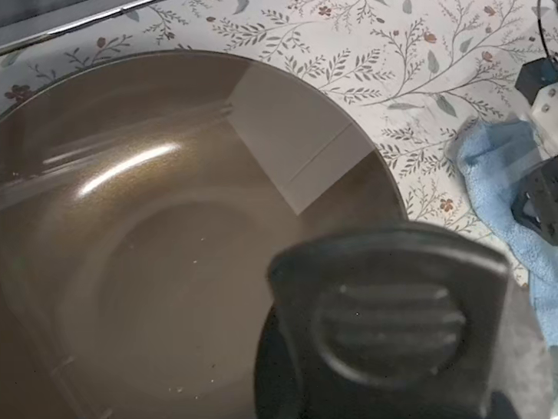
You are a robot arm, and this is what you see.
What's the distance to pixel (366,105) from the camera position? 52.4 cm.
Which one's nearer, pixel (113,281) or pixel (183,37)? Pixel (113,281).
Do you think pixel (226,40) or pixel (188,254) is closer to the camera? Pixel (188,254).
